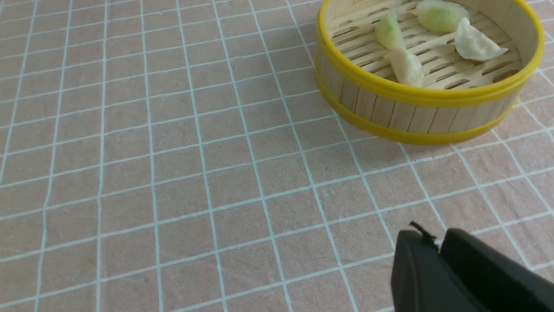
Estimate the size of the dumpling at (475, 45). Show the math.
Real size ≈ 4.6 cm
Opposite edges: (456, 31), (492, 58)
Size in the image = sqrt((492 - 456)^2 + (58 - 31)^2) = 45 px
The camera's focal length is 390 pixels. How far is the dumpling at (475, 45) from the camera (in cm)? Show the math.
Distance from the camera = focal length * real size / size in the image = 390 * 4.6 / 45 = 39.9 cm
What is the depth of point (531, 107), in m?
0.414
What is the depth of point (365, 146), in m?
0.386
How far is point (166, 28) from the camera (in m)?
0.505
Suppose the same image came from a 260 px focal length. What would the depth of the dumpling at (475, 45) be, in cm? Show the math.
Distance from the camera = focal length * real size / size in the image = 260 * 4.6 / 45 = 26.6 cm
